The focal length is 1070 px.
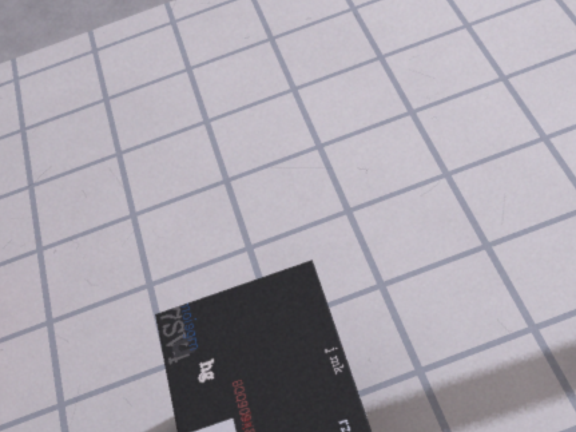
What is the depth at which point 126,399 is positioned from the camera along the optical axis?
49.1cm

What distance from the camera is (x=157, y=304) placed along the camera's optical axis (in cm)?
52.6

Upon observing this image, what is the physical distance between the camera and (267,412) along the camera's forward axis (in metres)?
0.388

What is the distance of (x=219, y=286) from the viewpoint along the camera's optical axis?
0.524m

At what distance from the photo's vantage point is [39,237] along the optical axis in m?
0.580

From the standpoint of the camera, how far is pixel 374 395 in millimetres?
460

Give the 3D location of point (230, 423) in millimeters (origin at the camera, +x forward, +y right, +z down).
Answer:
(389, -21, 76)

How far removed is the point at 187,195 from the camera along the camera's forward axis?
574 millimetres

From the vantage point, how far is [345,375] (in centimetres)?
39.1

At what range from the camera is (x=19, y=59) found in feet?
2.300

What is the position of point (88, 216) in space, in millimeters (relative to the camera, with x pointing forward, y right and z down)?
(582, -108, 0)
